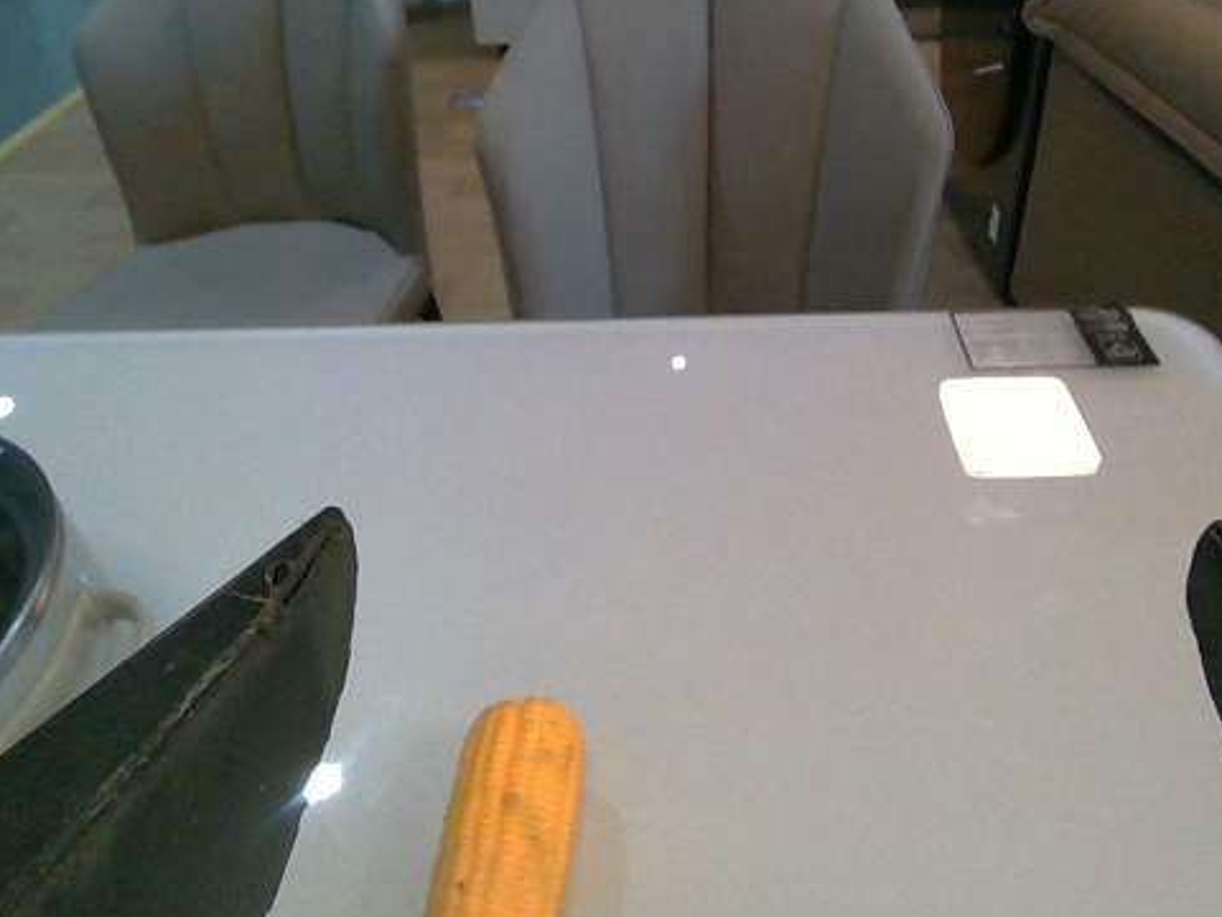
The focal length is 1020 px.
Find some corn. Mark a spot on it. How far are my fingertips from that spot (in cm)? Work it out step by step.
Where the fingertips would meet: pixel (767, 553), depth ≈ 10.0 cm
Corn: pixel (510, 811), depth ≈ 38.2 cm
Forward = object depth - fingertip depth = 38.2 - 10.0 = 28.2 cm
Right of the fingertips ≈ -7.5 cm
Down from the fingertips ≈ 16.2 cm
Total distance = sqrt(forward^2 + right^2 + down^2) = sqrt(28.2^2 + (-7.5)^2 + 16.2^2) = 33.4 cm
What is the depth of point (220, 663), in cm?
7.6
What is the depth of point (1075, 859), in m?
0.427
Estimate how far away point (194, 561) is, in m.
0.582
